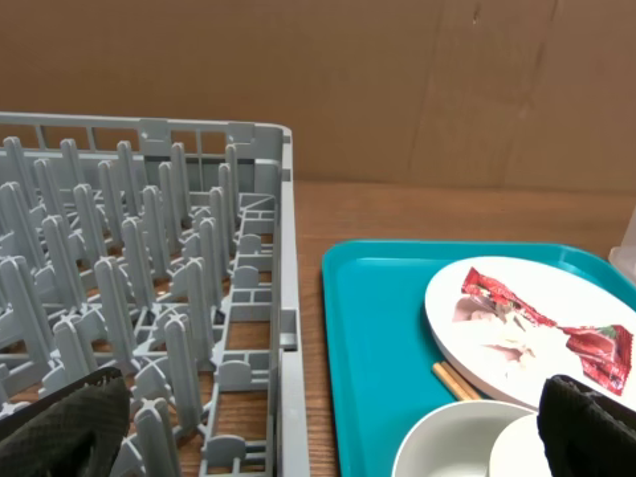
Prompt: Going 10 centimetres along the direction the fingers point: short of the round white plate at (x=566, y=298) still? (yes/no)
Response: Yes.

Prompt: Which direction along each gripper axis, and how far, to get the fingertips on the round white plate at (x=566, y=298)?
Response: Move the gripper 21.0 centimetres right, 14.8 centimetres down and 25.8 centimetres forward.

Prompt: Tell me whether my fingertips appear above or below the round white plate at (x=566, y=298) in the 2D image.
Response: The fingertips appear below the round white plate at (x=566, y=298) in the 2D image.

